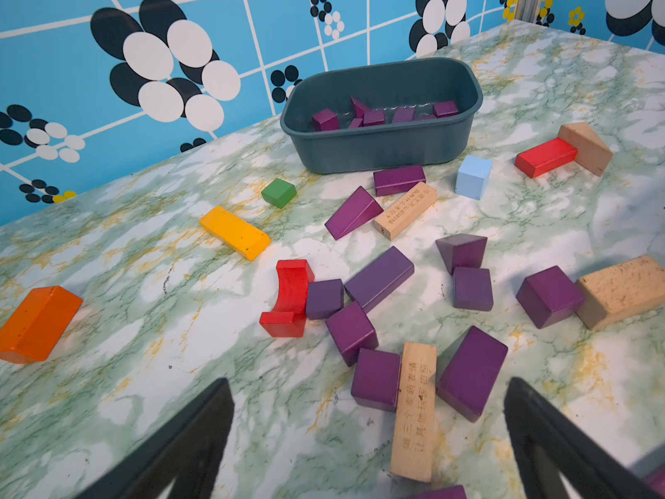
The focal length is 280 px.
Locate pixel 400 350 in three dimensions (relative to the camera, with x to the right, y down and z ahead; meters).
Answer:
(0.056, 0.075, 0.225)

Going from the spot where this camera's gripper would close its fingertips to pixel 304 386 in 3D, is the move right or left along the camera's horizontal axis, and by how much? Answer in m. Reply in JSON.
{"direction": "left", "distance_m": 0.031}

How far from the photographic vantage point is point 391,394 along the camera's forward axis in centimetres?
18.5

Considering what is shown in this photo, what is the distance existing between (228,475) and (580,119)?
20.56 inches

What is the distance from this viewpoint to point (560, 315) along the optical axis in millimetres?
196

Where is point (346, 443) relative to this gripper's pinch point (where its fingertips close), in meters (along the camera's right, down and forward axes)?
(0.000, 0.079, 0.102)

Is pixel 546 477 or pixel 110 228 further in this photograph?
pixel 110 228

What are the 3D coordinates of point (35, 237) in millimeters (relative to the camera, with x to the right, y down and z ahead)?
(-393, -17, 419)

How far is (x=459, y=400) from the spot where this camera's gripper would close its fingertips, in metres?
0.12

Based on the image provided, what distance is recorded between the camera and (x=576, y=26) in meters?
0.52

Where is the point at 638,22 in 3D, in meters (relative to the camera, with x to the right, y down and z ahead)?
(0.562, -0.391, 0.431)

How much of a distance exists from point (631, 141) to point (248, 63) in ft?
1.79

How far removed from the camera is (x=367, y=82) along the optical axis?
405 mm

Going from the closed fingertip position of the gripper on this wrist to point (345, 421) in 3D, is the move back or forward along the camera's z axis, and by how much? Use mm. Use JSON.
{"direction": "forward", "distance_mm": 109}

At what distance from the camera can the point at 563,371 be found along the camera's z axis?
0.617 feet

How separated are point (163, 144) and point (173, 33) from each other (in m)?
0.15

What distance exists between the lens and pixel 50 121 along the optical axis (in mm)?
413

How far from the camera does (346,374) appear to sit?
22.4 cm

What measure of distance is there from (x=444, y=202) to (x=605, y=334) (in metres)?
0.17

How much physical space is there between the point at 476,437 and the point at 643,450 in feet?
0.32

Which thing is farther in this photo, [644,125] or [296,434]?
[644,125]

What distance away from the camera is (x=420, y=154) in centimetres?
32.0

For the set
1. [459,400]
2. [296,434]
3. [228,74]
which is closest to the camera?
[459,400]

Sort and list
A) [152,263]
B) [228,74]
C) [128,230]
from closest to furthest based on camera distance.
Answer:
[152,263] < [128,230] < [228,74]

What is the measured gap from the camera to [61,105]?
1.335 ft

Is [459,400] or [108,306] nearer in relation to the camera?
[459,400]

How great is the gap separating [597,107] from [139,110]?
26.10 inches
